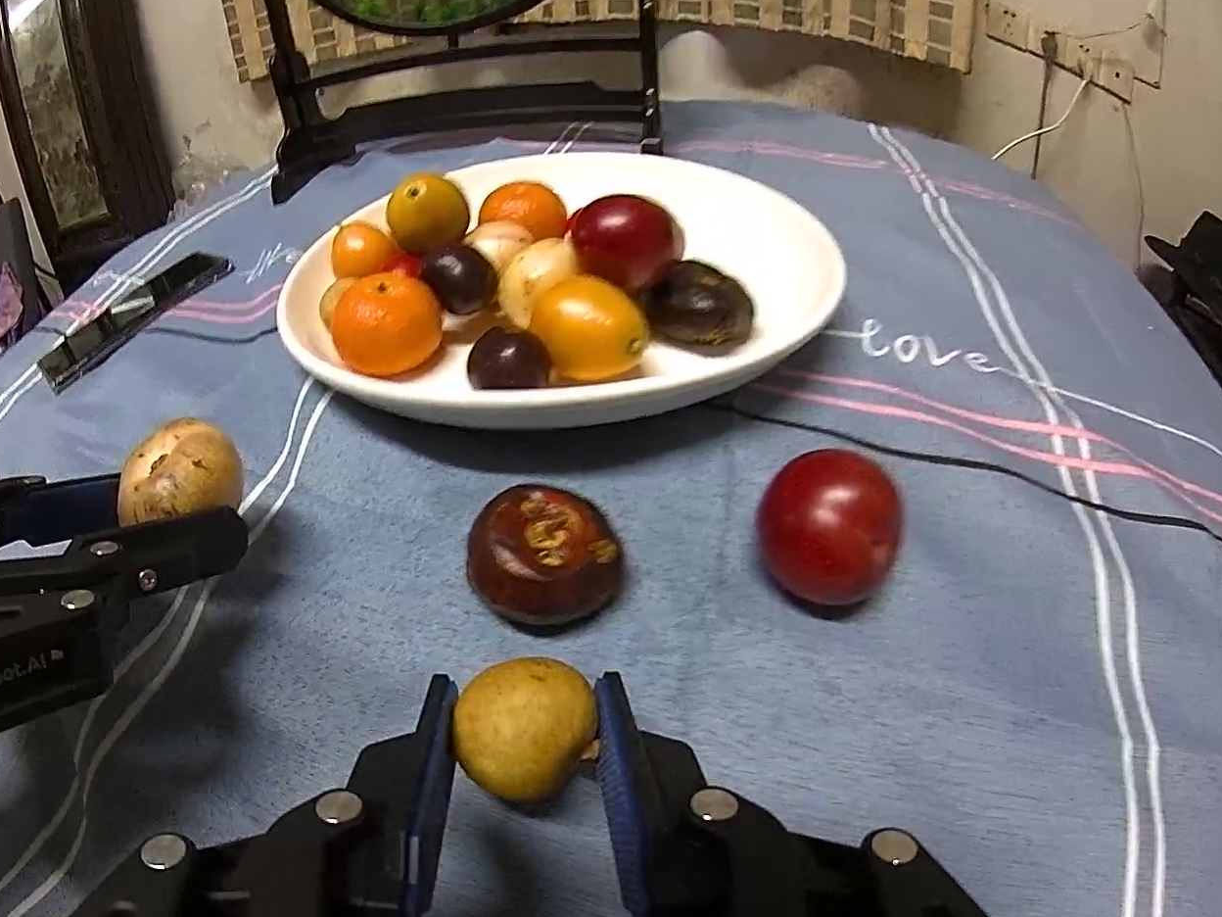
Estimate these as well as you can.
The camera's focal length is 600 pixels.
Not the length, the width: how wide is the dark brown fruit at pixel 544,555? Give it in mm. No need to be exact. Just the number. -> 41
Not the length, the width: how wide is the small yellow fruit at pixel 524,729? Give it in mm. No need to be exact. Just the number. -> 26
Which is more close to camera, the small yellow fruit at pixel 524,729 or the red plum? -> small yellow fruit
So how far away from us is the white plate in this picture? Give it in mm. No need to be exact. Just the number. -> 223
